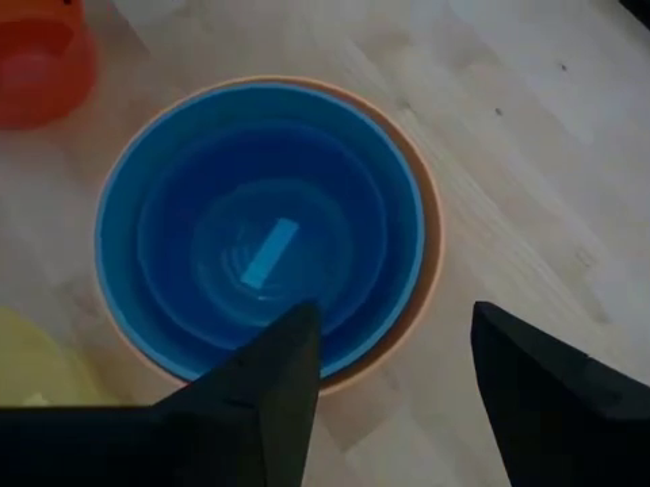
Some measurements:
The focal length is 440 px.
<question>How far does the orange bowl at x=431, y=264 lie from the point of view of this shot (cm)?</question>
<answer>21.2</answer>
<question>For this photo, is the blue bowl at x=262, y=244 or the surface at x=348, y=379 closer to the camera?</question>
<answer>surface at x=348, y=379</answer>
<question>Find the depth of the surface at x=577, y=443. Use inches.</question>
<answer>2.3</answer>
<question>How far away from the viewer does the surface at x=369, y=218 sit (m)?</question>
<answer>0.245</answer>
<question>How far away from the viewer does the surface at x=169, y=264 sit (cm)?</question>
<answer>23.7</answer>
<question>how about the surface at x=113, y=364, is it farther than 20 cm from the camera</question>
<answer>Yes</answer>
